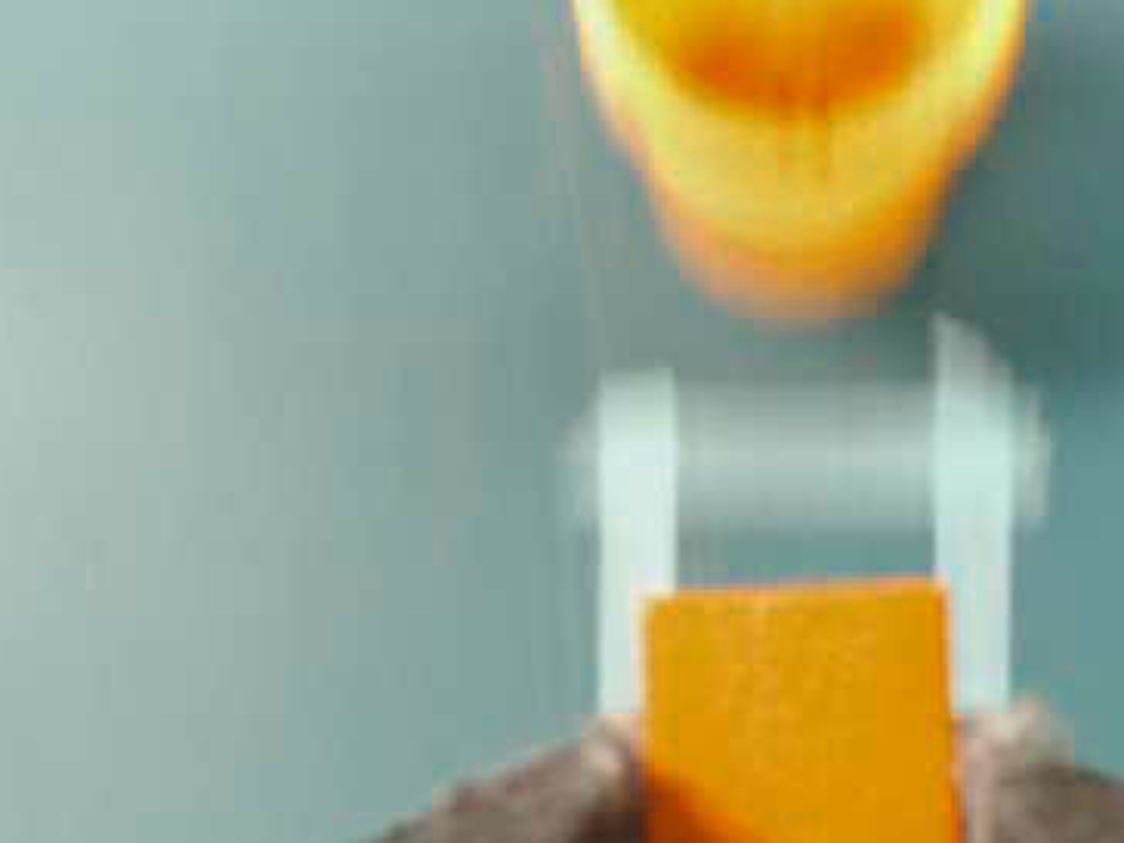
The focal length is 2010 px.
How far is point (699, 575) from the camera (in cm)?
30.3
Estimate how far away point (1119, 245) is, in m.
0.31
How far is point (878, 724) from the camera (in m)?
0.15
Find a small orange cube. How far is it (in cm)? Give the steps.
Pixel: (798, 717)
Edges: (643, 748), (952, 738)
Span in the image = sqrt((952 - 643)^2 + (748 - 738)^2) = 309 px
Real span: about 2.4 cm
Distance from the camera = focal length * real span / span in the image = 2010 * 2.4 / 309 = 15.6 cm
